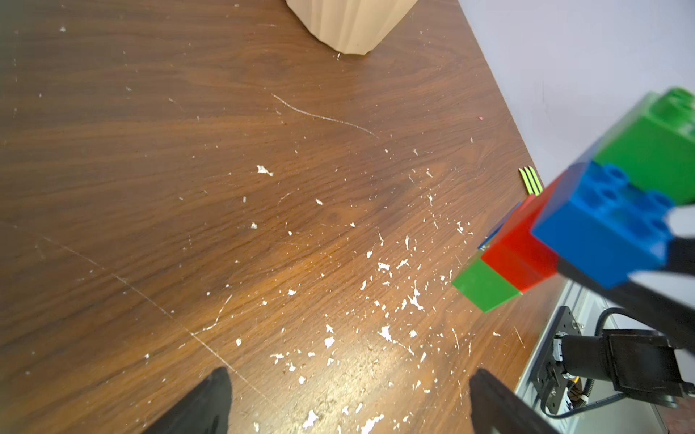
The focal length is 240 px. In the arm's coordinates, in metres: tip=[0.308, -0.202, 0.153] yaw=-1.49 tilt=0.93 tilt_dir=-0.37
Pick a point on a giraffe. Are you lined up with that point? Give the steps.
Giraffe: pixel (587, 233)
Where the gripper would land if lowered straight down: (267, 344)
Gap right in the image ≈ 0.059 m
Gap up in the image ≈ 0.044 m
Image right, in the arm's axes = (cos(yaw), sin(yaw)) = (cos(-1.49), sin(-1.49)) = (0.081, -0.997)
Image up, in the arm's axes = (-sin(yaw), cos(yaw)) = (0.997, 0.081)
Move = gap right · image right + gap up · image up = 0.059 · (0.081, -0.997) + 0.044 · (0.997, 0.081) = (0.049, -0.055) m
Goal = tip + move = (0.308, -0.202) + (0.049, -0.055) = (0.357, -0.257) m
Distance to move = √(0.049² + (-0.055)²) = 0.074 m
Lined up (within 0.02 m)? 0.074 ≥ 0.02, so no
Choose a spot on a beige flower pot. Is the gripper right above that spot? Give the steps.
Beige flower pot: pixel (349, 21)
Where the gripper would land if lowered straight down: (267, 344)
Gap right in the image ≈ 0.044 m
Gap up in the image ≈ 0.321 m
Image right, in the arm's axes = (cos(yaw), sin(yaw)) = (cos(-1.49), sin(-1.49)) = (0.081, -0.997)
Image up, in the arm's axes = (-sin(yaw), cos(yaw)) = (0.997, 0.081)
Move = gap right · image right + gap up · image up = 0.044 · (0.081, -0.997) + 0.321 · (0.997, 0.081) = (0.324, -0.018) m
Goal = tip + move = (0.308, -0.202) + (0.324, -0.018) = (0.632, -0.220) m
Distance to move = √(0.324² + (-0.018)²) = 0.324 m
Lined up (within 0.02 m)? 0.324 ≥ 0.02, so no
